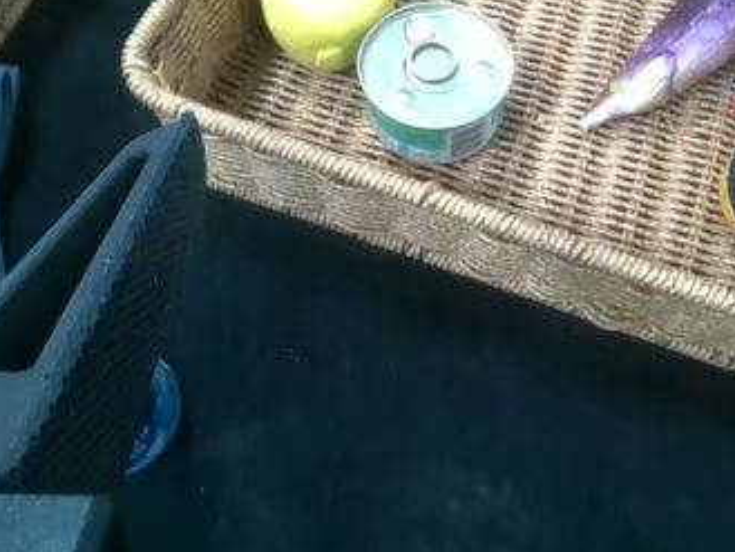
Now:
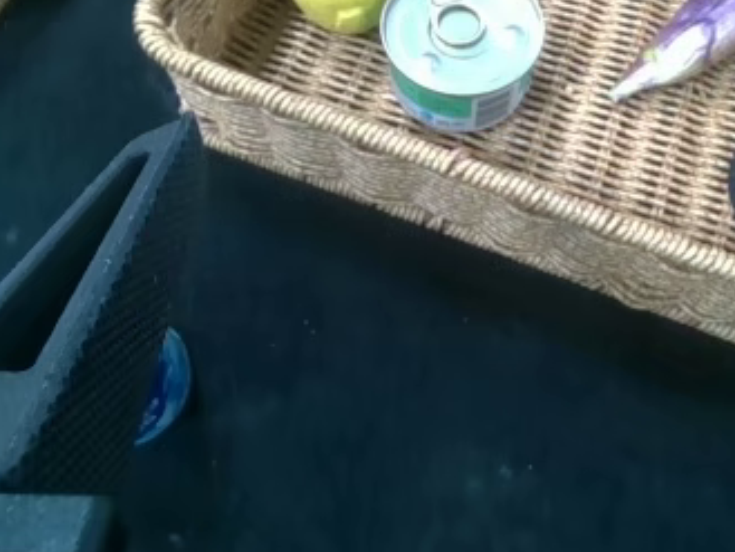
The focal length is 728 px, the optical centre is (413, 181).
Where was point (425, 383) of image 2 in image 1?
[406, 406]
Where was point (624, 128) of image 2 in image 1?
[594, 156]
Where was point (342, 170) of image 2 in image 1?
[323, 203]
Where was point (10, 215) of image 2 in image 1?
[4, 252]
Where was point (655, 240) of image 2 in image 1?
[618, 264]
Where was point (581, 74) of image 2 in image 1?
[553, 105]
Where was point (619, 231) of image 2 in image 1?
[584, 256]
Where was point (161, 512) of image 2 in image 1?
[152, 538]
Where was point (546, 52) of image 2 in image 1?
[518, 85]
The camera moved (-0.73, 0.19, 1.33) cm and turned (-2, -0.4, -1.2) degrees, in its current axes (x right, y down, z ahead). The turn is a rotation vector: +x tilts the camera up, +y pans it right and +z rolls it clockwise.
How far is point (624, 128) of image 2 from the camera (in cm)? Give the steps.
Same point in image 1: (594, 156)
Lens distortion: small
Without the rotation = (594, 156) rotated by (2, 0.4, 1.2) degrees = (600, 134)
Disparity in x = 600 − 624 = -24 px
Pixels from centre = 600 − 413 = 187 px
Depth = (focal length × move right − pixels from centre × move ahead) / disparity = (728 × (-0.73) − 187 × 1.33) / (-24) = (-531.44 − 248.71) / (-24) = -780.15 / (-24) = 32.5 cm
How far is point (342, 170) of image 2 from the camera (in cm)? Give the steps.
Same point in image 1: (323, 203)
Lens distortion: small
Without the rotation = (323, 203) rotated by (2, 0.4, 1.2) degrees = (328, 176)
Disparity in x = 328 − 342 = -14 px
Pixels from centre = 328 − 413 = -85 px
Depth = (focal length × move right − pixels from centre × move ahead) / disparity = (728 × (-0.73) − (-85) × 1.33) / (-14) = (-531.44 − (-113.05)) / (-14) = -418.39 / (-14) = 29.9 cm
